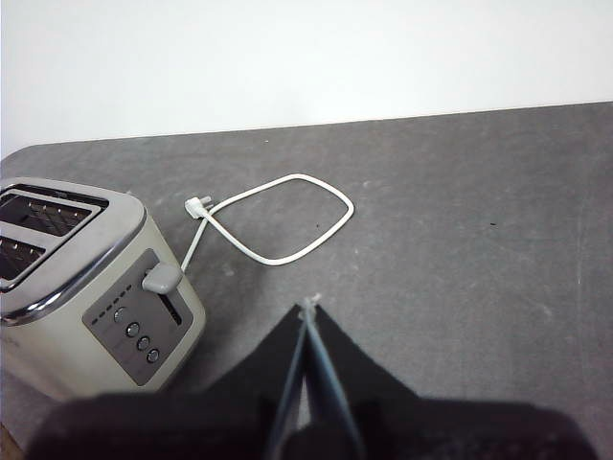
> Along the approach direction, how far is the cream toaster past the fingertips? Roughly is fine.
0.18 metres
> The distance from the gripper fingertips to the grey lever button is what? Roughly is fine.
0.28 metres
> Compared with the jaws, is the cream toaster on the left or the right?
Left
